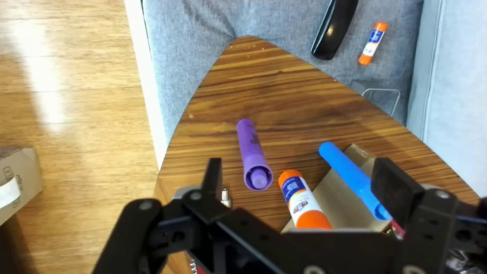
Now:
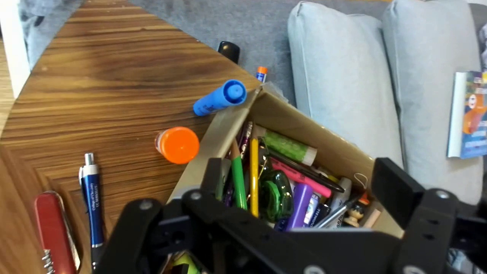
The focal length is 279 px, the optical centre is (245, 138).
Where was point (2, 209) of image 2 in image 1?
hidden
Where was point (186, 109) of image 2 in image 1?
[311, 151]
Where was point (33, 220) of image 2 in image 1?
hidden
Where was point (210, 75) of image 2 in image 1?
[341, 116]
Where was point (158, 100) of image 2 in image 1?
[286, 142]
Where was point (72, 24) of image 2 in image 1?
[214, 72]
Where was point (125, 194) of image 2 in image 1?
hidden
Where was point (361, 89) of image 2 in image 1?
out of view
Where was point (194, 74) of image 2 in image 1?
[325, 117]
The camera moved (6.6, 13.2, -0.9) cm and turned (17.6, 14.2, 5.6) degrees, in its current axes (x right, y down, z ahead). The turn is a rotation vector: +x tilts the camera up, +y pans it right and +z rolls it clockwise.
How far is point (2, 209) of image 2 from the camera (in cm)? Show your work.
Same point in image 1: hidden, so can't triangulate
Depth by eye ≈ 24.9 cm
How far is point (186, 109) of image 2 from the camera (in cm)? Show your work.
Same point in image 1: (311, 151)
Lens distortion: small
Without the rotation = (311, 151) rotated by (-17.6, -14.2, -5.6) degrees = (247, 236)
Parallax in y = 236 - 109 = 127 px
Pixels from centre = 236 - 138 = 98 px
Depth = (focal length · move down - pixels from centre · move ahead) / parallax = (279 · 13.2 - 98 · (-0.9)) / 127 = (3682.8 - (-88.2)) / 127 = 3771 / 127 = 29.7 cm
